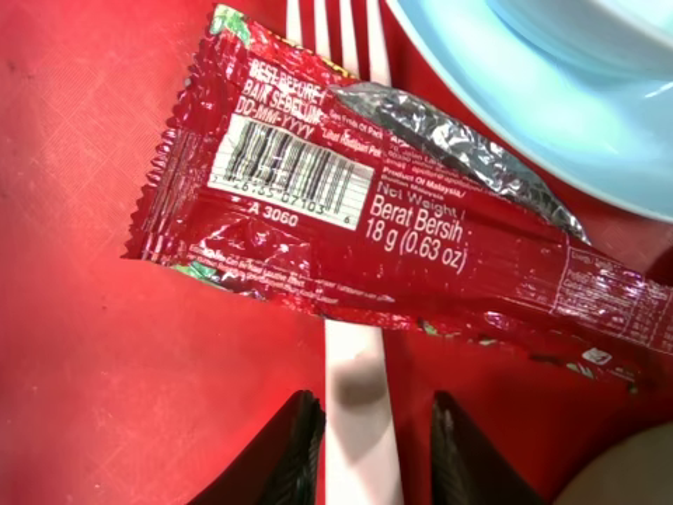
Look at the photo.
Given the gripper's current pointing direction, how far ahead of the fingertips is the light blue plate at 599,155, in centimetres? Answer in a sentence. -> For the fingertips to be even with the light blue plate at 599,155, the arm must advance 3.2 cm.
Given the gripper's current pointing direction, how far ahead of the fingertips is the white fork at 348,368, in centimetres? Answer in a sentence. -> For the fingertips to be even with the white fork at 348,368, the arm must advance 1.7 cm.
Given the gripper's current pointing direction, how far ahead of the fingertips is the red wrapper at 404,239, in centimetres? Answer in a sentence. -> For the fingertips to be even with the red wrapper at 404,239, the arm must advance 1.8 cm.
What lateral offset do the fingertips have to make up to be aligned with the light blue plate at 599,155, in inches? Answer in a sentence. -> To line the gripper up with the light blue plate at 599,155, it needs to move 2.0 in right.
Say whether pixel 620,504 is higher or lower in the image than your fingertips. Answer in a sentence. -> In the image, pixel 620,504 appears lower than the fingertips.
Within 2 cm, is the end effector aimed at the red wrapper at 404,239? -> No.
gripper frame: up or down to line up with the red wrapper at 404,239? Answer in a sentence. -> For pointing at the red wrapper at 404,239, the required vertical shift in the end effector's frame is up.
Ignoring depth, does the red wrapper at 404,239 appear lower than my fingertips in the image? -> No.
